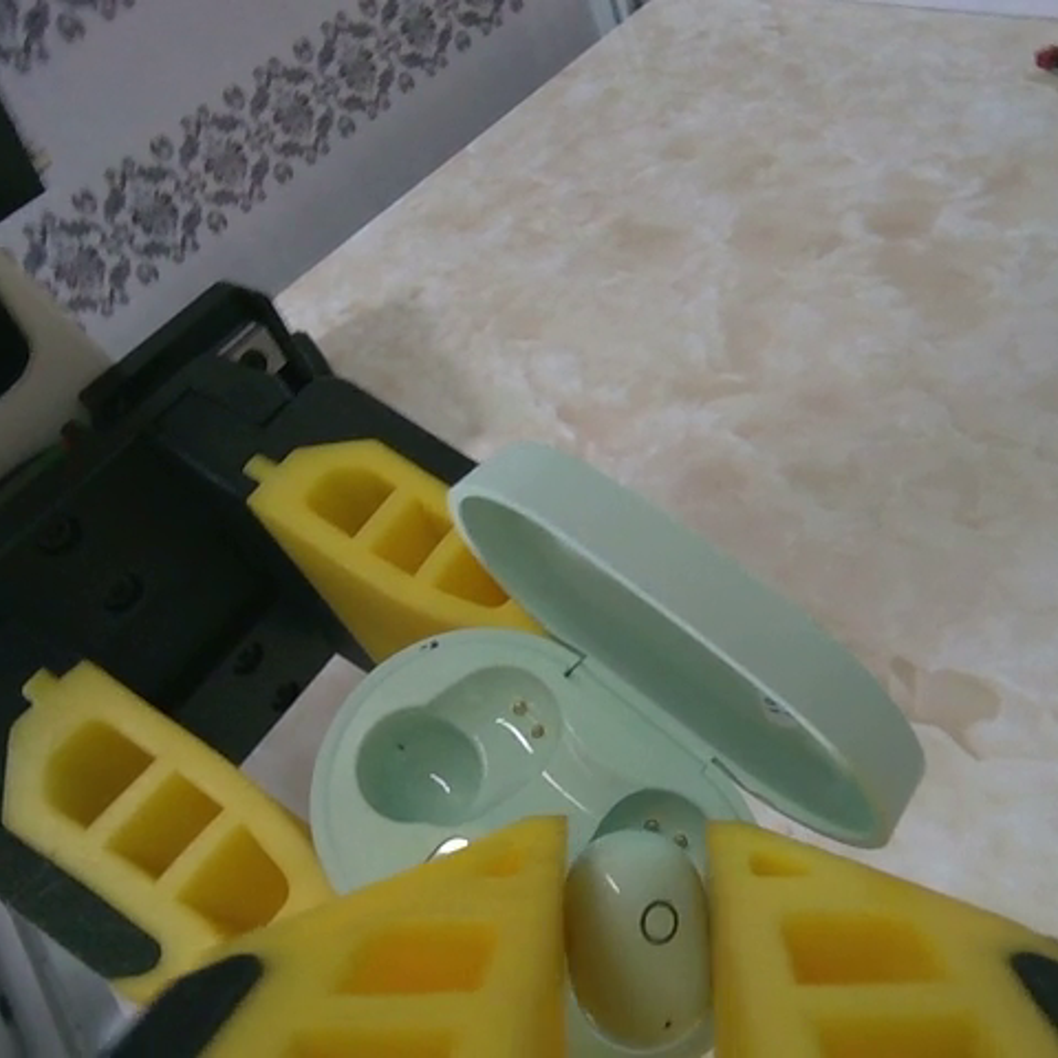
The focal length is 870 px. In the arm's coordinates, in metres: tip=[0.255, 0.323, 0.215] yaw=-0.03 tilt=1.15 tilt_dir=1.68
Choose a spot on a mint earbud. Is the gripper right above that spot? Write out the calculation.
Mint earbud: pixel (635, 929)
Spot straight below the gripper: (636, 865)
Offset right in the picture ≈ 0.001 m
Offset up in the picture ≈ -0.007 m
Picture right, in the arm's axes = (cos(yaw), sin(yaw)) = (cos(-0.03), sin(-0.03)) = (1.000, -0.030)
Picture up, in the arm's axes = (-sin(yaw), cos(yaw)) = (0.030, 1.000)
Move = offset right × picture right + offset up × picture up = 0.001 × (1.000, -0.030) + (-0.007) × (0.030, 1.000) = (0.001, -0.007) m
Target = tip + move = (0.255, 0.323) + (0.001, -0.007) = (0.256, 0.316) m
Length of the move = √(0.001² + (-0.007)²) = 0.007 m
Lined up (within 0.02 m)? 0.007 < 0.02, so yes
